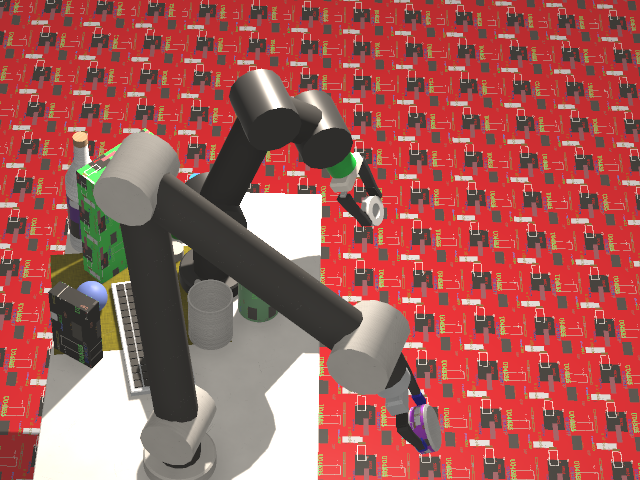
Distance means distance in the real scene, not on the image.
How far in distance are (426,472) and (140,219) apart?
164.9 centimetres

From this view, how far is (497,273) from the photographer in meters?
5.101

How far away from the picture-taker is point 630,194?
5325 mm

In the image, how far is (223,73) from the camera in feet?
18.463

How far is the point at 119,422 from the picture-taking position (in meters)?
3.799

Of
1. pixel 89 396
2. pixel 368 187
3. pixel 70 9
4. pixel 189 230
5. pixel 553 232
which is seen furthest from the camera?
pixel 70 9

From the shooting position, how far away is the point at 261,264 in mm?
3177

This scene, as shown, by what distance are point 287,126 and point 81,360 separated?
637 millimetres

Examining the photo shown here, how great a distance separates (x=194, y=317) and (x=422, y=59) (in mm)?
2016

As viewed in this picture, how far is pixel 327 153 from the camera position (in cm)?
390.1

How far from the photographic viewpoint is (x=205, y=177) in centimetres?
392.6

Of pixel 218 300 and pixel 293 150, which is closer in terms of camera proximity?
pixel 218 300

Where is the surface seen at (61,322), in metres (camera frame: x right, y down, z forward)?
(-0.513, 0.164, 3.850)

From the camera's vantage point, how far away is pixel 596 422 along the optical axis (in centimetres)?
475.8

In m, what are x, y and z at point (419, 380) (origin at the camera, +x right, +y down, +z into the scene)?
(0.248, 0.350, 4.836)

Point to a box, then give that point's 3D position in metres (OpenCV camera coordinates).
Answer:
[76, 324], at (-0.480, 0.166, 3.822)

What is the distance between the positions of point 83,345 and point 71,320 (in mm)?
63

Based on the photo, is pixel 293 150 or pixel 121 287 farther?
pixel 293 150
